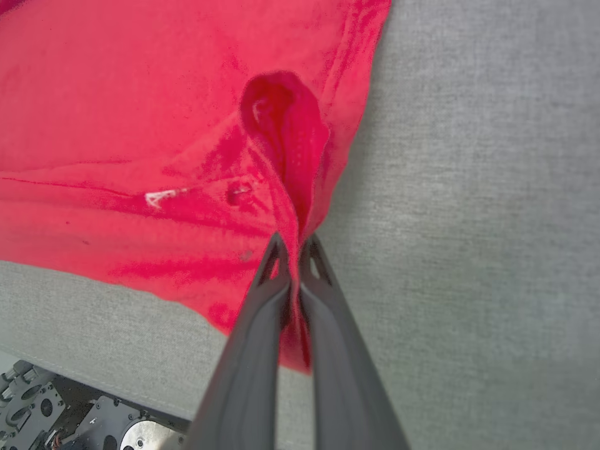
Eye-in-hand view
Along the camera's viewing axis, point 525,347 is 11.8 cm out.
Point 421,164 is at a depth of 13.0 cm.
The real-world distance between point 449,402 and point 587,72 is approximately 14.2 cm.
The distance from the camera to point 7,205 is 17.1 cm.
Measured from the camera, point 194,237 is 14.8 cm away.
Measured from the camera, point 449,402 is 12.3 cm away.
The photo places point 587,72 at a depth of 11.8 cm.
